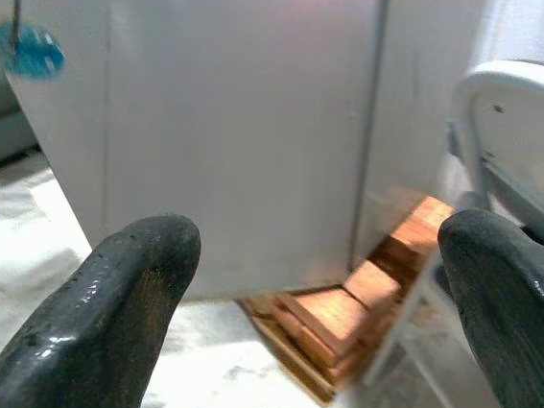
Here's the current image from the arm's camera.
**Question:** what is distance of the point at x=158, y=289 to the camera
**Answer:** 3.1 inches.

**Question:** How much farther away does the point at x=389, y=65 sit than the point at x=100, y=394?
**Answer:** 18.2 inches.

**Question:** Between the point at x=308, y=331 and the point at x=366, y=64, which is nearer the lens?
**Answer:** The point at x=366, y=64.

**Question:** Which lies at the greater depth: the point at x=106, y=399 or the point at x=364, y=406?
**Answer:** The point at x=364, y=406.

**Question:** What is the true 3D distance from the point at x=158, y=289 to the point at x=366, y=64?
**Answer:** 19.0 inches.

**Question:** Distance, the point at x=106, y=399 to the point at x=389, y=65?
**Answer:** 21.4 inches.

